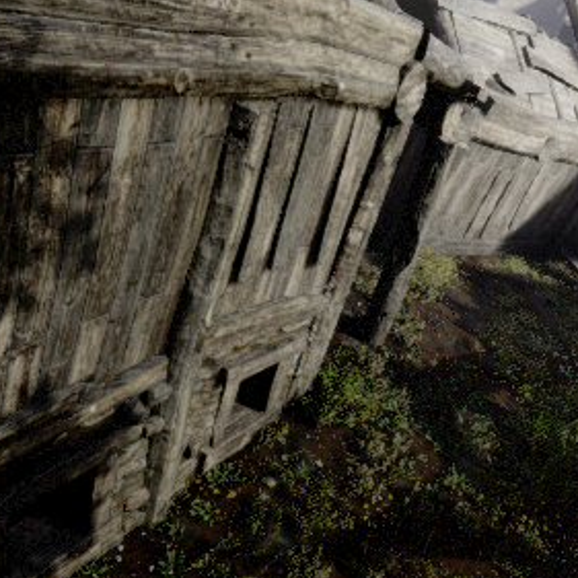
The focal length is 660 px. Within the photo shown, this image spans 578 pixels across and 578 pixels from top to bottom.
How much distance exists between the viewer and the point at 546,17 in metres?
37.6

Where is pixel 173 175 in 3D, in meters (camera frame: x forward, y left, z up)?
(4.45, 0.72, 0.75)

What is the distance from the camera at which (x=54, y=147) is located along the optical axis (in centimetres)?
364

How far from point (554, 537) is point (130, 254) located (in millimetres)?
6443

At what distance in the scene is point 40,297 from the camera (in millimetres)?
4118

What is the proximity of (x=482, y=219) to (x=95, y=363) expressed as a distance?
981cm

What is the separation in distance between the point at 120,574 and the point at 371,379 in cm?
416

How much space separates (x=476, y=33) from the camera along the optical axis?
1176cm

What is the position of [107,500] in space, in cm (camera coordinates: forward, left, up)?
(595, 145, -174)

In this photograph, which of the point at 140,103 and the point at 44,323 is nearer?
the point at 140,103

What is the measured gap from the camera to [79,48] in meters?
3.32

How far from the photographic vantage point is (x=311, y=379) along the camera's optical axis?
8.43 m

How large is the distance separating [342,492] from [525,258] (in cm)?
887

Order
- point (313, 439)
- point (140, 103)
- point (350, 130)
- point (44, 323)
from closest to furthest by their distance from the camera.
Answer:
point (140, 103) < point (44, 323) < point (350, 130) < point (313, 439)

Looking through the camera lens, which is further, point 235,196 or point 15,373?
point 235,196

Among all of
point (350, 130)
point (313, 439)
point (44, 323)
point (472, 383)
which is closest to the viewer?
point (44, 323)

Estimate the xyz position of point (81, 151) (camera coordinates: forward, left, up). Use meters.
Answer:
(3.78, 1.10, 0.76)

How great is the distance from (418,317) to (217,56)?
7.75m

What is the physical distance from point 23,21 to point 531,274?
12.4m

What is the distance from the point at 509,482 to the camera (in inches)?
336

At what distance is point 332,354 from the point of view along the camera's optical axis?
960 centimetres

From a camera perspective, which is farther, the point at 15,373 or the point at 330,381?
the point at 330,381

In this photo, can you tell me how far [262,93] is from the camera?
181 inches
